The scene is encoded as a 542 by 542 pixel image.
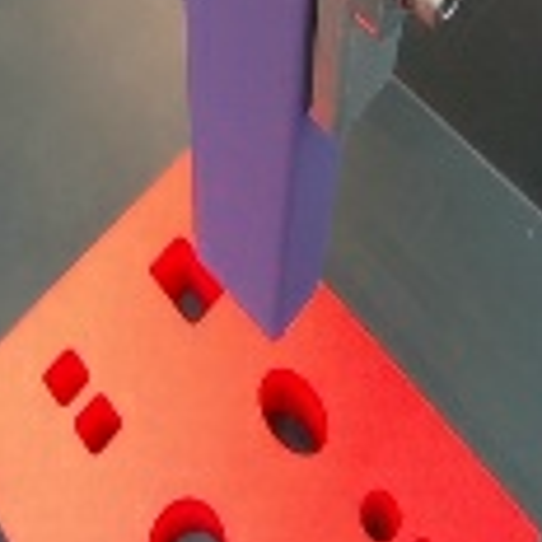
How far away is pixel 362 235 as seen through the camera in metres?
0.45

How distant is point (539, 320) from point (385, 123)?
0.13m

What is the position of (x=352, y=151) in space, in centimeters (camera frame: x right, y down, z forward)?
(5.2, -5.8, 46.6)

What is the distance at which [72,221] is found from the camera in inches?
17.46

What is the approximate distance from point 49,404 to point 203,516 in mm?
84

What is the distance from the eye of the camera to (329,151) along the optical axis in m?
0.16

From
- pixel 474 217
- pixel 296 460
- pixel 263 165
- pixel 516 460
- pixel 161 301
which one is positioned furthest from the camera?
pixel 474 217

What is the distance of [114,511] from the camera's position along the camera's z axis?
1.104 ft

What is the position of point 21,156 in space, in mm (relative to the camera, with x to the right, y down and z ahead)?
(-161, -55, 458)

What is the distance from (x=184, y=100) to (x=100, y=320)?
0.501ft

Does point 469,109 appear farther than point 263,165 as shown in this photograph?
Yes

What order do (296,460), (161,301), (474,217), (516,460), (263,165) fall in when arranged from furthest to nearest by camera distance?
(474,217)
(516,460)
(161,301)
(296,460)
(263,165)

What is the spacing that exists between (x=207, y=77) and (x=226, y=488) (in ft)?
0.70

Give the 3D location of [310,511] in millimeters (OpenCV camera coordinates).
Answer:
(17, 80, 339)

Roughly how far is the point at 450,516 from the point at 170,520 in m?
0.13

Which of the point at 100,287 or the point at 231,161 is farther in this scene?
the point at 100,287

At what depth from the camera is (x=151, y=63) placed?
487 millimetres

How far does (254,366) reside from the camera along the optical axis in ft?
1.19

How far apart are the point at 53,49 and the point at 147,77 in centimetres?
6.9

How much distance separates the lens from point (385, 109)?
1.566 ft

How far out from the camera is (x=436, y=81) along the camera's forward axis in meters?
0.47

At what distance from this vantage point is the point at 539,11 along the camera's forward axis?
1.317 ft

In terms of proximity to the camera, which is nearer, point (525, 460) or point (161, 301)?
point (161, 301)
